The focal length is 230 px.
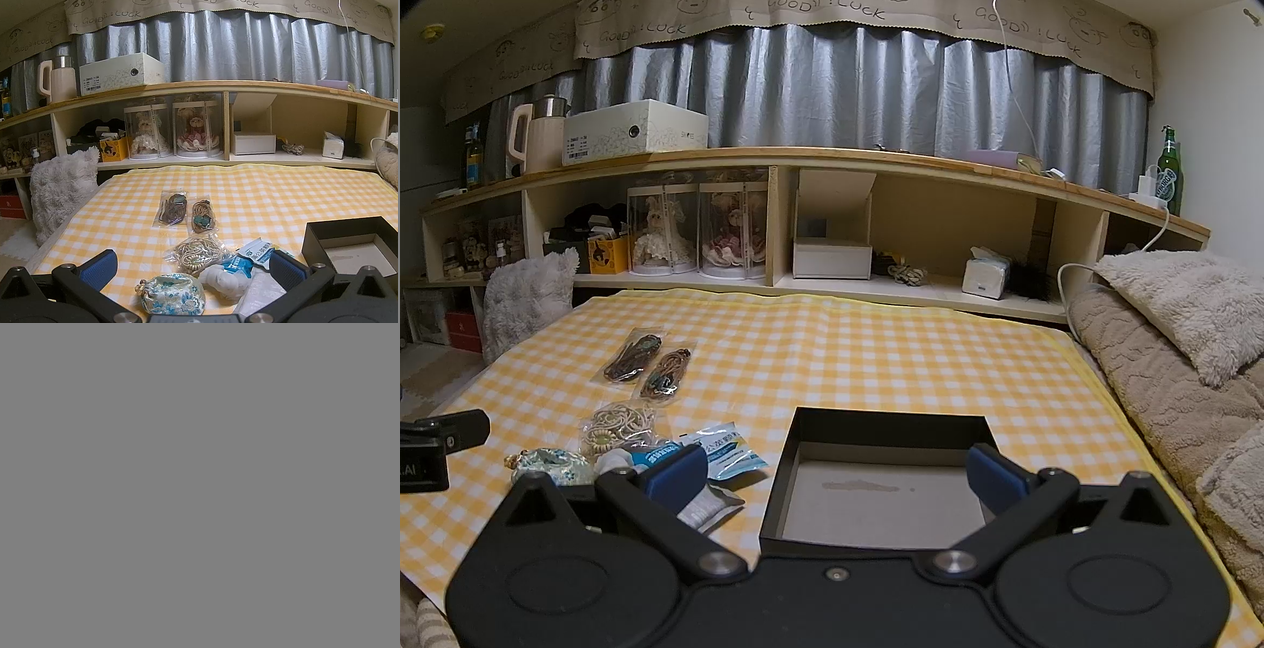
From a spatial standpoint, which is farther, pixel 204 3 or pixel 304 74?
pixel 304 74

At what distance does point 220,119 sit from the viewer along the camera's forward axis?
878 mm

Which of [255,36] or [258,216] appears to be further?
[255,36]

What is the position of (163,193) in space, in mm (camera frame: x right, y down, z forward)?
(-99, 87, 628)

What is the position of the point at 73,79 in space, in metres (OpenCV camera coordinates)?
(-0.528, -0.374, 0.841)

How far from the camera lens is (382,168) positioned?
2.287 ft

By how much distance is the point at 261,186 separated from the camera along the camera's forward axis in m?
0.659

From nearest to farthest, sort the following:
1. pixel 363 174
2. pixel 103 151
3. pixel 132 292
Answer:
pixel 132 292 → pixel 363 174 → pixel 103 151

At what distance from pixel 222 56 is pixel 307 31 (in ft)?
1.531

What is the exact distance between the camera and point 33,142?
3.582ft

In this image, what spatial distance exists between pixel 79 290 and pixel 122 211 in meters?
0.496

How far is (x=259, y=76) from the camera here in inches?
40.88

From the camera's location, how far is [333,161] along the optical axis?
80.3 cm

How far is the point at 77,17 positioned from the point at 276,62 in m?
1.040

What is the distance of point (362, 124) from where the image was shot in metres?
0.905

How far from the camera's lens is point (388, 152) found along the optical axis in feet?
2.289

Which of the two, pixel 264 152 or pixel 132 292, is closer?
pixel 132 292

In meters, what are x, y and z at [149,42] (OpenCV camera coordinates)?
(-0.238, -0.606, 1.032)

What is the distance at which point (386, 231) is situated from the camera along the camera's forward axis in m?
0.347

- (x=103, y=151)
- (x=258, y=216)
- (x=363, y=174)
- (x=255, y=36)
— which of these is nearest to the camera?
(x=258, y=216)

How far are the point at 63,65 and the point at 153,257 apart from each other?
88.7 cm

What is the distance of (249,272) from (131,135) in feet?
2.410

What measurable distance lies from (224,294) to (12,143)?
56.32 inches
